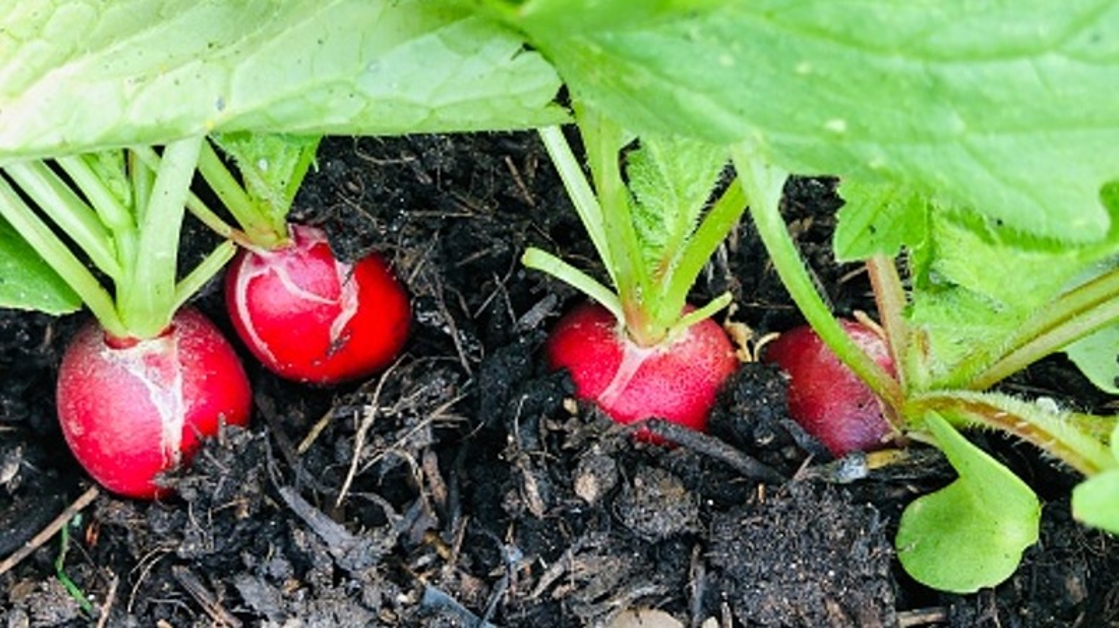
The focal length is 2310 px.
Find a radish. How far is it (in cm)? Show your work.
Location: (643, 273)
Opposite edges: (631, 135), (652, 439)
Apparent span = sqrt((652 - 631)^2 + (439 - 135)^2) = 305 px
Actual span: about 4.6 cm
Distance = focal length * actual span / apparent span = 2310 * 4.6 / 305 = 34.8 cm
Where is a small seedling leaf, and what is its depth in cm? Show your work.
Location: (967, 521)
Opposite edges: (951, 591), (983, 452)
Apparent span = sqrt((983 - 951)^2 + (591 - 452)^2) = 143 px
Actual span: about 2.1 cm
Distance = focal length * actual span / apparent span = 2310 * 2.1 / 143 = 33.9 cm
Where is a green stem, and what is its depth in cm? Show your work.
Location: (799, 278)
Opposite edges: (733, 149), (894, 419)
Apparent span = sqrt((894 - 733)^2 + (419 - 149)^2) = 314 px
Actual span: about 4.3 cm
Distance = focal length * actual span / apparent span = 2310 * 4.3 / 314 = 31.6 cm
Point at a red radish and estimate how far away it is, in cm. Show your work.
Location: (641, 369)
Opposite edges: (545, 347), (722, 383)
Apparent span = sqrt((722 - 545)^2 + (383 - 347)^2) = 181 px
Actual span: about 2.8 cm
Distance = focal length * actual span / apparent span = 2310 * 2.8 / 181 = 35.7 cm
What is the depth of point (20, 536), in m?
0.370
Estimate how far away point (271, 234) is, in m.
0.365
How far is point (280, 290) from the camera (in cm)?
36.6
